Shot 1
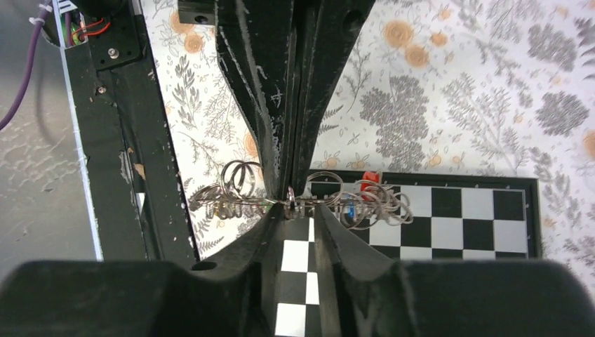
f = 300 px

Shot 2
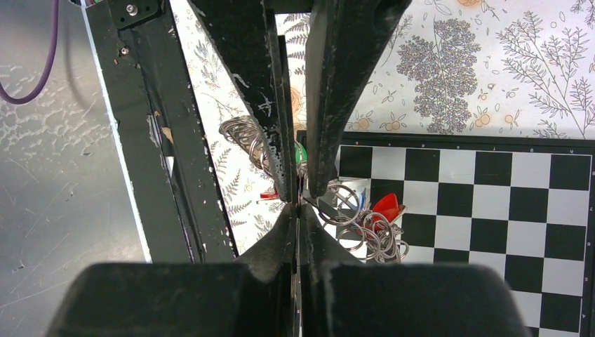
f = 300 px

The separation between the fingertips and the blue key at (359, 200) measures 19 centimetres.
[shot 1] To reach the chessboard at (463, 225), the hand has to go right.
